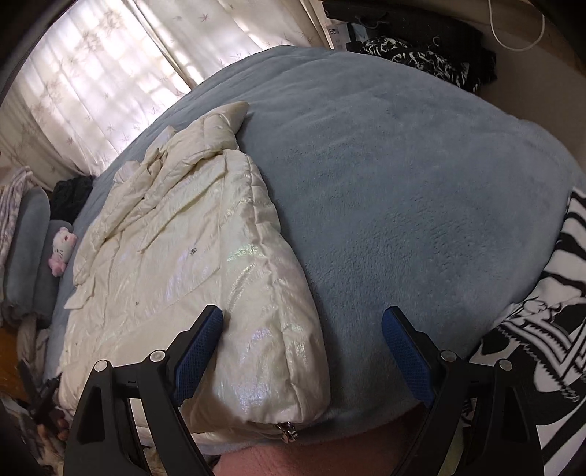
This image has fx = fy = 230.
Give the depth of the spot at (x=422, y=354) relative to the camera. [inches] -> 2.7 inches from the camera.
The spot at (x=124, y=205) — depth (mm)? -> Around 410 millimetres.
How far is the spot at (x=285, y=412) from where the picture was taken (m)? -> Approximately 0.085 metres.
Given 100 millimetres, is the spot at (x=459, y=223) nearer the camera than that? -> nope
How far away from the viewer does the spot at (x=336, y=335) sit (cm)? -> Depth: 15.0 centimetres.
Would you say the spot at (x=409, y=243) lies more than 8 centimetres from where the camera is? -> yep
